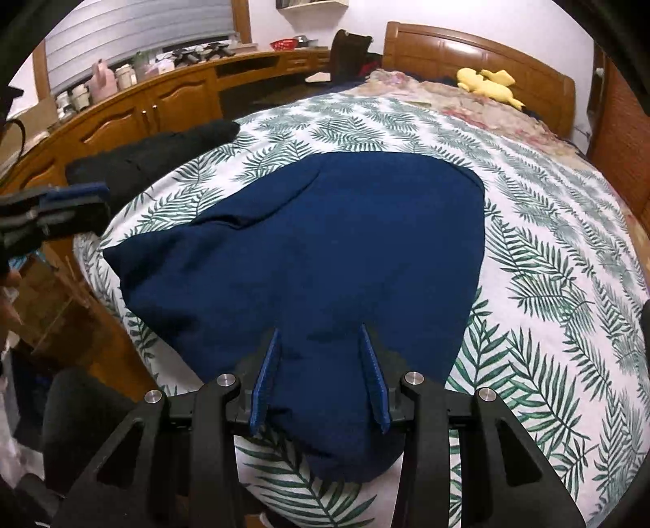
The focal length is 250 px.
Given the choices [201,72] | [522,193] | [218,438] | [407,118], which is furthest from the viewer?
[201,72]

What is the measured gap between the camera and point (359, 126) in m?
0.510

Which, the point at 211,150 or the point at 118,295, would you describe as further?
the point at 211,150

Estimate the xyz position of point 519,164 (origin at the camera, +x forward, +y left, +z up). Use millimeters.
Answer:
(435, -510, 265)

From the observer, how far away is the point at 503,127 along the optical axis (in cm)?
74.6

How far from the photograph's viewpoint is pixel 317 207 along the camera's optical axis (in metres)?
0.204

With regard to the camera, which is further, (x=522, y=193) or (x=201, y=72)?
(x=201, y=72)

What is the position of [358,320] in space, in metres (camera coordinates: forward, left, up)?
(0.138, -0.023, -0.029)

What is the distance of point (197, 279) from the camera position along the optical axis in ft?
0.494

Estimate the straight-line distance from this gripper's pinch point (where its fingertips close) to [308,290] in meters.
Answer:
0.034

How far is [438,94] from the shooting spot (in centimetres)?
101.9

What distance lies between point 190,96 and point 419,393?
1.313m

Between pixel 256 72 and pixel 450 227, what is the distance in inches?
58.82

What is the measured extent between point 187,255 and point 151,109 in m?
1.081

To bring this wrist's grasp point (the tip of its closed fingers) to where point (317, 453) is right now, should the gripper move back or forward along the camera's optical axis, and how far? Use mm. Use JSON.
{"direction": "back", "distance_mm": 38}

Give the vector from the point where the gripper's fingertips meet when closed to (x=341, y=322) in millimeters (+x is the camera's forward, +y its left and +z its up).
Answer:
(9, -12, 7)

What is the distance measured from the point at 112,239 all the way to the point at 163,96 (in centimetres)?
94.5

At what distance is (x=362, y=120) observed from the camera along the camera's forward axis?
0.525 meters

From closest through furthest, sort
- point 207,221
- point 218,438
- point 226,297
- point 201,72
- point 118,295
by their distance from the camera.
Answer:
point 218,438 → point 226,297 → point 207,221 → point 118,295 → point 201,72

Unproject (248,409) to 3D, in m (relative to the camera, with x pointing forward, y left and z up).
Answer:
(0.065, 0.021, -0.042)

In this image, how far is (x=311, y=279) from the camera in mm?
158

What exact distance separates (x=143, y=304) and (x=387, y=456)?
0.169 meters

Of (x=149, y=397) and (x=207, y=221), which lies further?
(x=207, y=221)

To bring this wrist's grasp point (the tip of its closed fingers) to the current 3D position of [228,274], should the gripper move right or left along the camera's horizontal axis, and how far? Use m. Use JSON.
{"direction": "left", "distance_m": 0.059}

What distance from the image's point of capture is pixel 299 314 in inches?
5.59

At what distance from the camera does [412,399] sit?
2.69 inches

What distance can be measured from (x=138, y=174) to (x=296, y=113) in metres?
0.499
